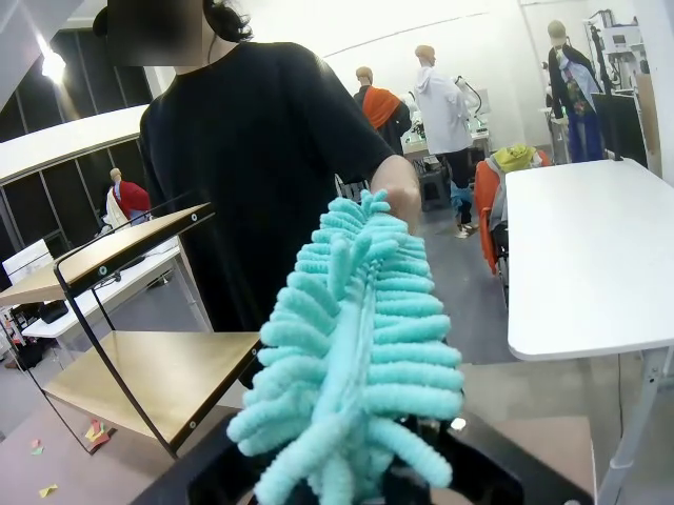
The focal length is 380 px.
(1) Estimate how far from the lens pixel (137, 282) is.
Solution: 1.74 metres
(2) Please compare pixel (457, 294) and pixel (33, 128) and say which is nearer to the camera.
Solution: Pixel (457, 294)
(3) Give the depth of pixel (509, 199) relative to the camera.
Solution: 1.14 metres
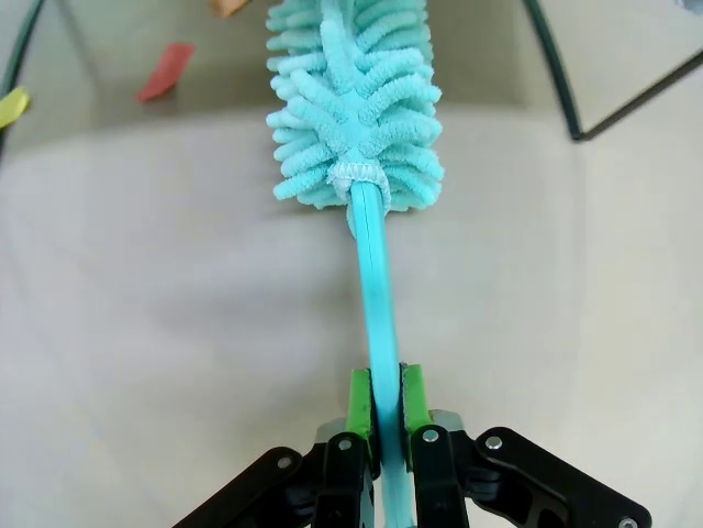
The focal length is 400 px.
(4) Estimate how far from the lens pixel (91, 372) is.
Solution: 0.18 metres
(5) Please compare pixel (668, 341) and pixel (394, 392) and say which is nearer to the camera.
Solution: Pixel (394, 392)
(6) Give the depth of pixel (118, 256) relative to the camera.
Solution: 0.18 metres
